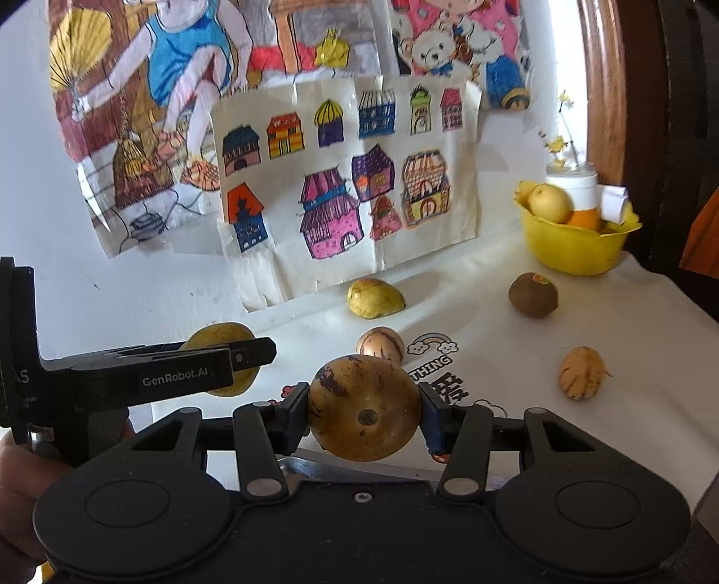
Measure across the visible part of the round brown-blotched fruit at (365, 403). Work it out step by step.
Actual size ≈ 4.0 cm
Edges: (365, 355), (365, 462)
Apparent size = 462 - 355 = 107 px
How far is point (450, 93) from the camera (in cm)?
37.1
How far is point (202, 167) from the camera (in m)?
0.310
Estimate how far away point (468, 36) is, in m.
0.336
